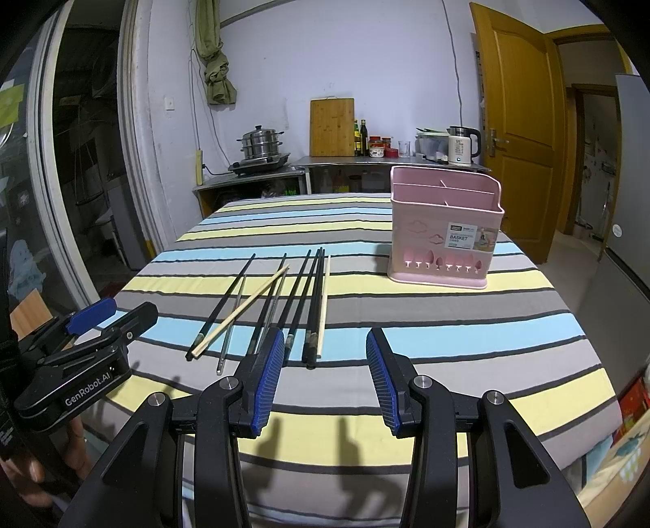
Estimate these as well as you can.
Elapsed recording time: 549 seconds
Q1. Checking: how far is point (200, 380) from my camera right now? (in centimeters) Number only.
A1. 20.5

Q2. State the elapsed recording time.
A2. The elapsed recording time is 549 seconds.

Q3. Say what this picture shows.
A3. A gripper reaches over a striped tablecloth with a scattered group of chopsticks and a pink plastic holder on it, in a kitchen.

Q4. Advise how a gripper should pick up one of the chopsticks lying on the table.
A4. Close the jaws gently across the middle of a single chopstick, keeping clear of the others lying beside it.

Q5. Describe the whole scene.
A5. A table covered with a striped cloth in grey, yellow, blue and white holds loose chopsticks and a pink plastic container, with black gripper jaws in the foreground. Behind it, counters against a white wall hold a metal pot, a wooden cutting board, bottles, jars and a kettle. An open wooden door is on the right and a glass sliding door is on the left.

